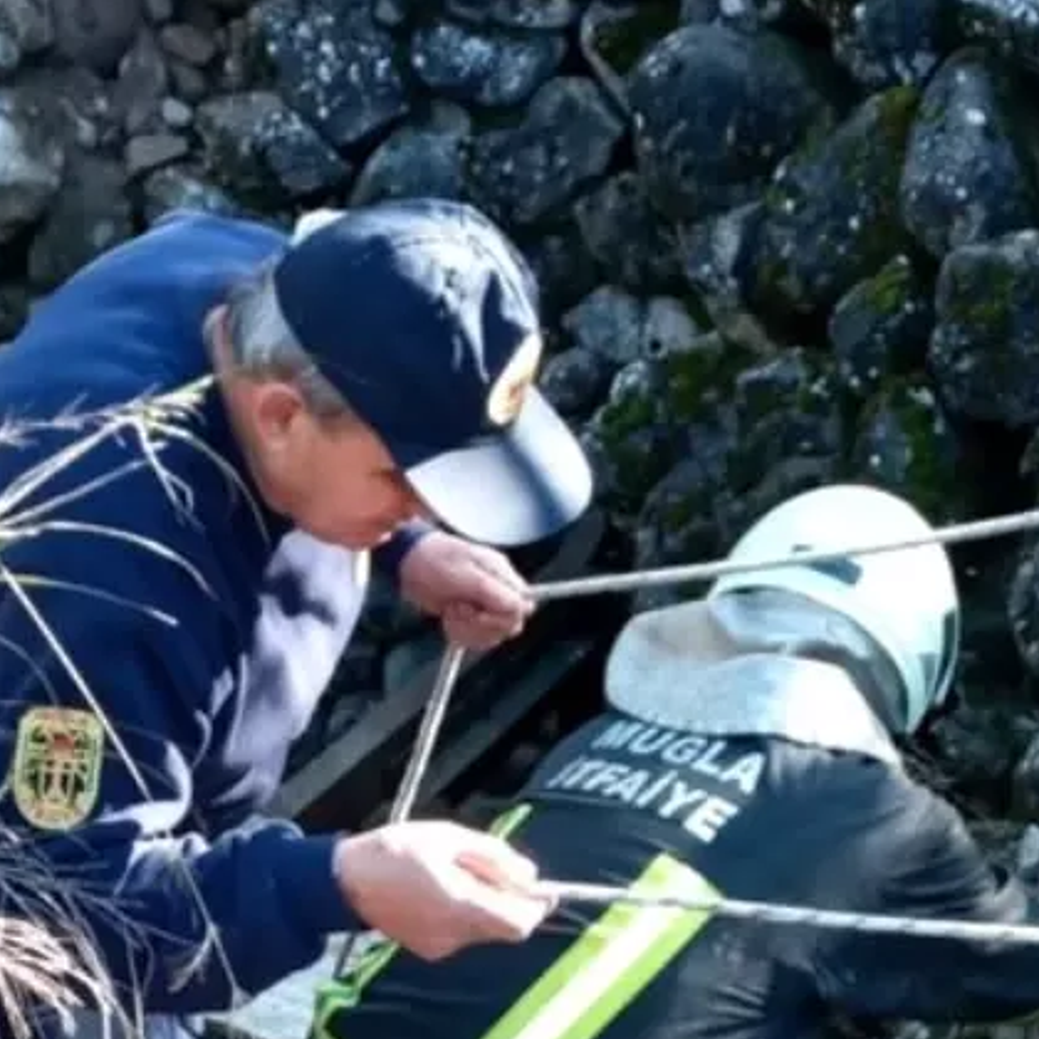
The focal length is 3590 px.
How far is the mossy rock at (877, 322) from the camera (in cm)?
524.2
